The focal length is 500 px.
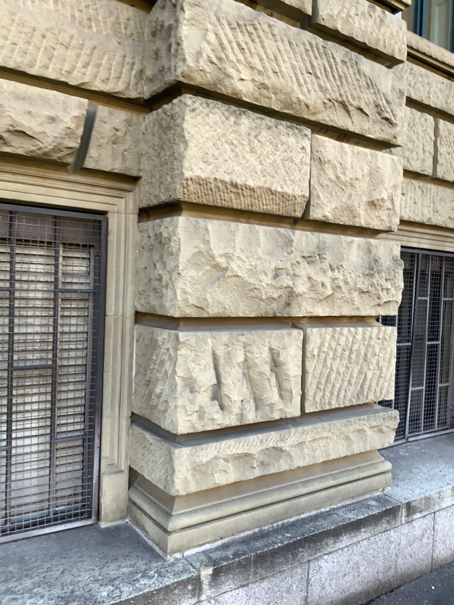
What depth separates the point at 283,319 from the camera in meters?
2.53

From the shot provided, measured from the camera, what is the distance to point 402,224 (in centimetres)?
375

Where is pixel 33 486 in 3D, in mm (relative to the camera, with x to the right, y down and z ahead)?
(-949, 940, 2477)

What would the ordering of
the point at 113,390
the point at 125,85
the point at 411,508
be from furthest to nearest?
the point at 411,508
the point at 113,390
the point at 125,85

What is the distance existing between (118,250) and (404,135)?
2.32 meters

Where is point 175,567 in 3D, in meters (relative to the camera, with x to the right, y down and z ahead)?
(-0.22, 1.15, 2.14)

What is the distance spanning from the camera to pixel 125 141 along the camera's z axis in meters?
2.41

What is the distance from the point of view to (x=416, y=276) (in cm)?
399

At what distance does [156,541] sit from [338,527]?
3.25 feet

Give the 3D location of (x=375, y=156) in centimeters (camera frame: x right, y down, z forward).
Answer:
(87, -81, 291)

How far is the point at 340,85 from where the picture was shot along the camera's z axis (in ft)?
8.82

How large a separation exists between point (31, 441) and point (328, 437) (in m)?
1.53

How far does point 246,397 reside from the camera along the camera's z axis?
239cm

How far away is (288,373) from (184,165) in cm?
115

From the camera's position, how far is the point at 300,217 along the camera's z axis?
102 inches

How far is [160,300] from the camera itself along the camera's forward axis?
229cm

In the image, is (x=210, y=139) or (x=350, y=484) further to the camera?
(x=350, y=484)

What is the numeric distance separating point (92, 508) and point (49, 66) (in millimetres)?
2121

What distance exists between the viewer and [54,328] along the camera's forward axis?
249 cm

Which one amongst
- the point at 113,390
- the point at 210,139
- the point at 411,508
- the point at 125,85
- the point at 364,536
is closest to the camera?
the point at 210,139

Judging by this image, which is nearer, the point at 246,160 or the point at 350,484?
the point at 246,160

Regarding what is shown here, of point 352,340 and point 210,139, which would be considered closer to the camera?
point 210,139

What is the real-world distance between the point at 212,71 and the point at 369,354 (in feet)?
5.78
